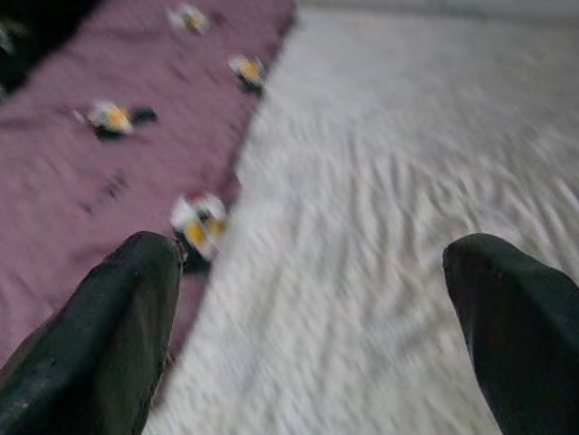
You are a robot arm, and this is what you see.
Pick the farther one: pixel 190,70 or pixel 284,16. Use a full sentence. Seen from the camera, of pixel 190,70 and pixel 284,16 the further one is pixel 284,16.
I'm trying to figure out if pixel 307,199 or pixel 253,26 is closer to the camera. Which? Use a full sentence. For pixel 307,199 versus pixel 253,26, closer to the camera is pixel 307,199.
How far is pixel 190,70 from pixel 14,106? Use a full sentence. The distance from pixel 190,70 to pixel 14,106 is 33.7 centimetres.
Camera distance of pixel 14,106? Use a full sentence. The range from the camera to pixel 14,106 is 80.8 centimetres.
Checking: how far is pixel 574,167 from my camera right now? Use a full sentence. The distance between the lens and pixel 574,167 is 72.3 centimetres.
180 centimetres — is pixel 460,108 closer than that to the camera? (yes/no) Yes
